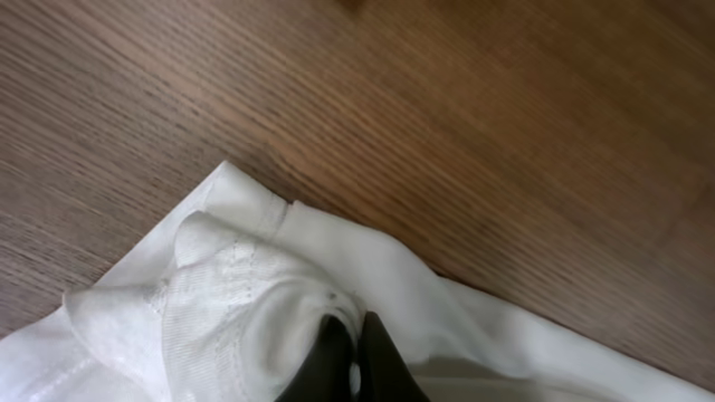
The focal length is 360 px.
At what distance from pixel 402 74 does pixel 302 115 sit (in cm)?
4.1

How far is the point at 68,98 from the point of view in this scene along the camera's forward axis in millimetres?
122

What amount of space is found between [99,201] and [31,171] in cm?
2.3

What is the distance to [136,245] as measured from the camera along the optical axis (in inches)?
5.02

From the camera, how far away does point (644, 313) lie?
6.27 inches

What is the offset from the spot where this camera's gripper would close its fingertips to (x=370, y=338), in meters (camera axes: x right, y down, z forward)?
(0.004, -0.005, -0.019)

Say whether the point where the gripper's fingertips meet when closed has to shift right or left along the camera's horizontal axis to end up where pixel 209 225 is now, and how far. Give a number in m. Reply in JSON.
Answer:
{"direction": "left", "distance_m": 0.050}

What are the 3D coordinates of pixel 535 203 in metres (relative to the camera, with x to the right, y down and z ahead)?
(0.073, 0.001, 0.148)

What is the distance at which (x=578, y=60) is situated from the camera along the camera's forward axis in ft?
0.482

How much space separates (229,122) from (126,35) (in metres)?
0.045

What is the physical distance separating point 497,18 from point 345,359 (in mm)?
137

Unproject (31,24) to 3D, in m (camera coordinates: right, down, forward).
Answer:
(-0.108, -0.059, 0.119)

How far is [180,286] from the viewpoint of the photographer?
12.1 cm

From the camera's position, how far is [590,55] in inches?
5.81

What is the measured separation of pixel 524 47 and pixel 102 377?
19.8 cm

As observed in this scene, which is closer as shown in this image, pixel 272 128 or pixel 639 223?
pixel 272 128

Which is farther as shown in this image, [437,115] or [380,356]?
[437,115]

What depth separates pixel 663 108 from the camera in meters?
0.154

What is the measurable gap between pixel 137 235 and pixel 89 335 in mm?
36

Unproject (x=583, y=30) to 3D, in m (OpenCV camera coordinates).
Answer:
(0.092, -0.070, 0.147)

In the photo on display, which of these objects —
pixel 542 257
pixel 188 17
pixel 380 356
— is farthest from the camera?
pixel 542 257

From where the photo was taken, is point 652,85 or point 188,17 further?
point 652,85

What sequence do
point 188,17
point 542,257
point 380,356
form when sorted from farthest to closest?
point 542,257 → point 188,17 → point 380,356

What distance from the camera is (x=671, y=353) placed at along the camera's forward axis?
0.534ft

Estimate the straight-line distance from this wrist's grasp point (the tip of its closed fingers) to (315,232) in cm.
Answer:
4.7

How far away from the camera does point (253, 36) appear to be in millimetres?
129

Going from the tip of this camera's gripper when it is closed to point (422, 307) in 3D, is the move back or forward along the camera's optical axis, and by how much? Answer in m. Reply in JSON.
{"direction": "forward", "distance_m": 0.044}
